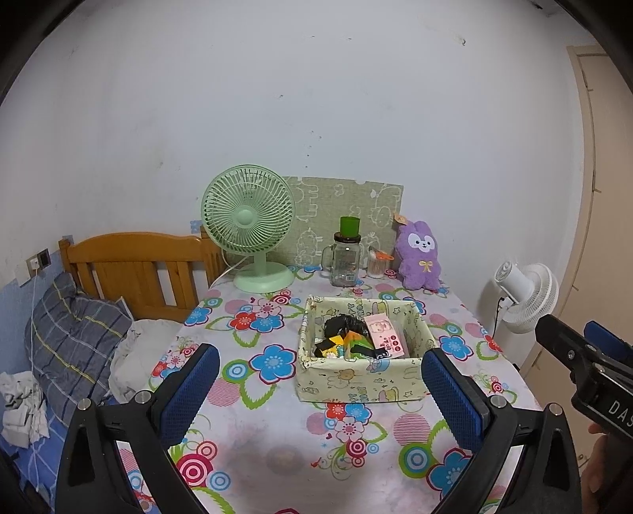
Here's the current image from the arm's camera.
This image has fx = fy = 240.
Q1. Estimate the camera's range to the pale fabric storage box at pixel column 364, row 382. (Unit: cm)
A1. 30.0

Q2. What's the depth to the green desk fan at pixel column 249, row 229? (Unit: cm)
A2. 51.3

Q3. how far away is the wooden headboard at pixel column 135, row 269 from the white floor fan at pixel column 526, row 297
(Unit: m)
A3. 1.482

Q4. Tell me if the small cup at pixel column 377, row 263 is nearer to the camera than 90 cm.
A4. yes

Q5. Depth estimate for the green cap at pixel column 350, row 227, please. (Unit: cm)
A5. 61.9

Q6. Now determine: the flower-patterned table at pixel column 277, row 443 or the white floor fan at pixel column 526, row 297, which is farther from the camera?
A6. white floor fan

